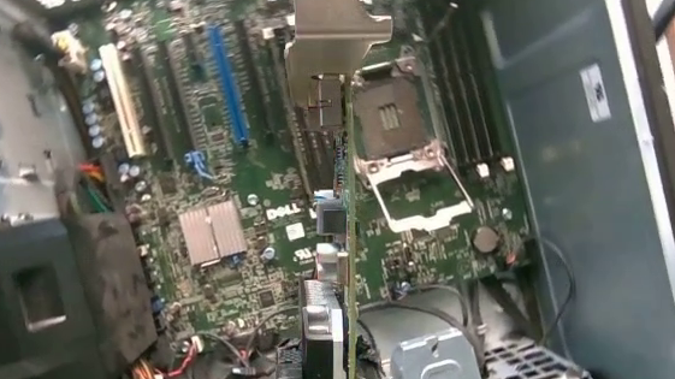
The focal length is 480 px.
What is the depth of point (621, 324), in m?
0.30
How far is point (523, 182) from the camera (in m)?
0.38
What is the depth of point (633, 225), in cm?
26.0
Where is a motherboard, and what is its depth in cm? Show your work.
Pixel: (223, 167)
Endpoints: (111, 183), (496, 88)
Span in pixels = √((496 − 111)² + (183 − 88)²) = 397 px
Real span ≈ 30.9 cm
Distance = focal length × real span / span in pixels = 480 × 30.9 / 397 = 37.4 cm
